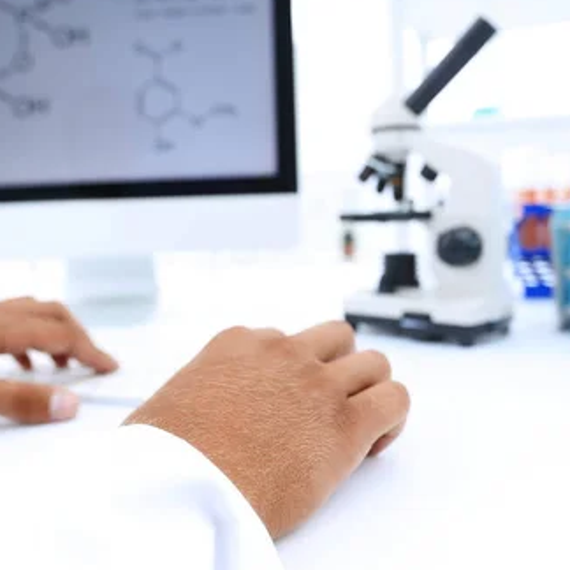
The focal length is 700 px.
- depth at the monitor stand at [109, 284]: 1052mm
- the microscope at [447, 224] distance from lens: 760mm
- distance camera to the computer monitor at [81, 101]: 778mm
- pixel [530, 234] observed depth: 894mm
